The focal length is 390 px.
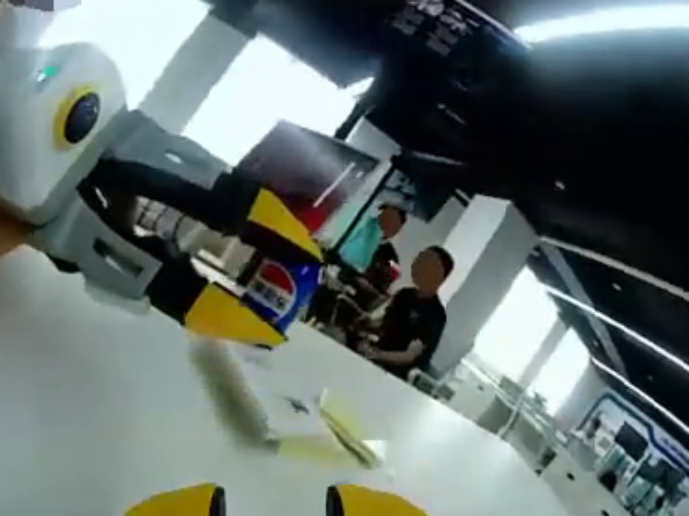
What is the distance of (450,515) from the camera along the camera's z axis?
1.070ft

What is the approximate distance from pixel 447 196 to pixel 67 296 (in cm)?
165.1

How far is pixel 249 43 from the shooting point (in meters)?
3.81

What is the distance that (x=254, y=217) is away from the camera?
0.18 m

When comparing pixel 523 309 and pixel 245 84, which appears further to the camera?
pixel 523 309

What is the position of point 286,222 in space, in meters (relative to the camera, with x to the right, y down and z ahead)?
(-0.029, -0.018, 0.193)

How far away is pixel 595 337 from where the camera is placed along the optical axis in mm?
4744

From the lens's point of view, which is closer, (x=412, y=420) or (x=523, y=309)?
(x=412, y=420)

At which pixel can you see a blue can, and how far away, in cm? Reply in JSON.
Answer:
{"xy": [280, 291], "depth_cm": 39.7}

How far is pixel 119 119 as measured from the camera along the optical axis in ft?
0.53

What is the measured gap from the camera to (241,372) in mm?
278

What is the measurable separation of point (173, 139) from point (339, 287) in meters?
2.09

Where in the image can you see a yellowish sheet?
(334, 437)

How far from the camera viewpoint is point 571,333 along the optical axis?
15.899ft

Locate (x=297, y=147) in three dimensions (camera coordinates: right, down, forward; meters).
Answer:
(-0.104, -0.264, 0.895)

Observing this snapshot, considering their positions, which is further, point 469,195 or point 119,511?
point 469,195

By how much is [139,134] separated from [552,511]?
89.5 centimetres

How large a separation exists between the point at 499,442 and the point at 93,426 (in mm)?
1008

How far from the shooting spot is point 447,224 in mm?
4932
